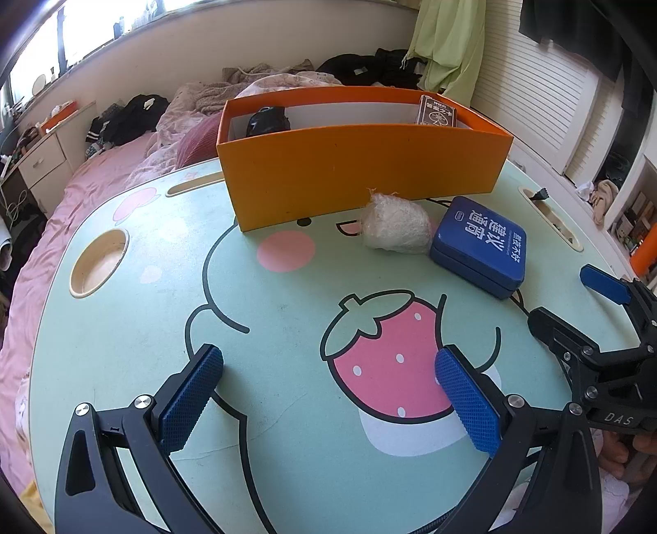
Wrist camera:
Between the desk located at x=122, y=369 and the spot at pixel x=224, y=183, the one closer to the camera is the desk located at x=122, y=369.
Between the spot at pixel x=295, y=480 and the orange box located at x=361, y=164, the one closer to the camera is the spot at pixel x=295, y=480.
Between the dark packet located at x=437, y=110 and the spot at pixel x=466, y=139, the one closer to the camera is the spot at pixel x=466, y=139.
Between the spot at pixel x=207, y=433 and the spot at pixel x=207, y=235, the one closer to the camera is the spot at pixel x=207, y=433.
Between the spot at pixel x=191, y=354 and the spot at pixel x=387, y=186, the one closer to the camera is the spot at pixel x=191, y=354.
